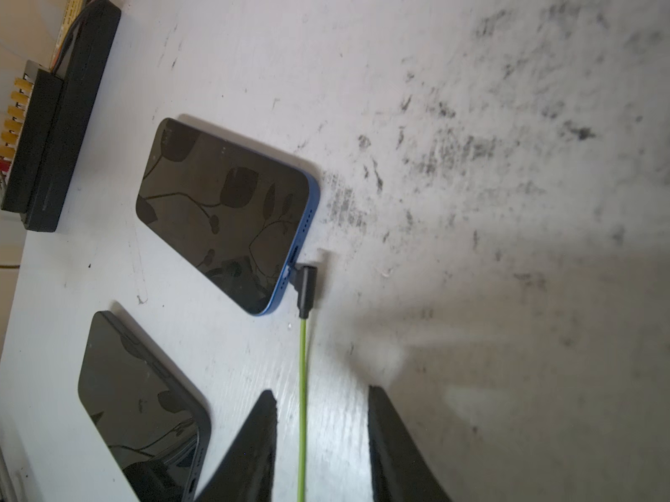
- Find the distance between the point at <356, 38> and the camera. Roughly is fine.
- Around 0.14 meters
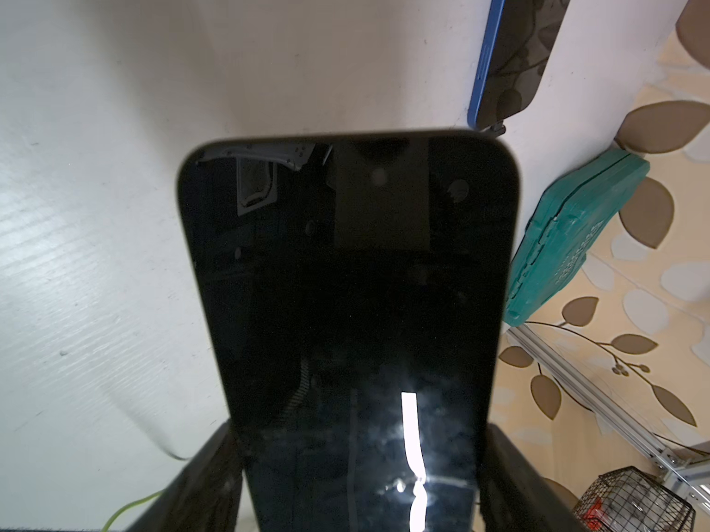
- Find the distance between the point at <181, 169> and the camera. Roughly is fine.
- Around 0.07 meters
